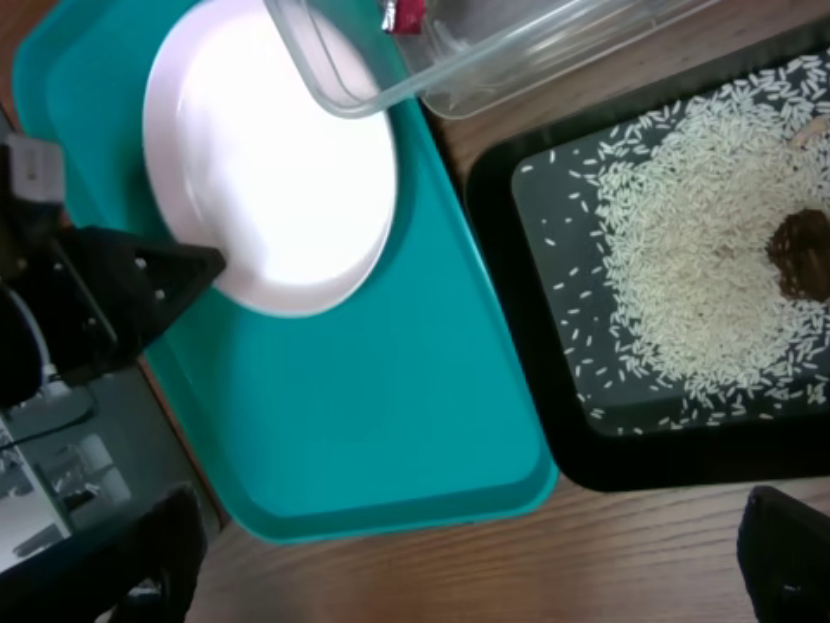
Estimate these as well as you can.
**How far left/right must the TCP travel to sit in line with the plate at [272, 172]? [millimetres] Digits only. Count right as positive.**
-125

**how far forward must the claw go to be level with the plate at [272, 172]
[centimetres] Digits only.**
28.2

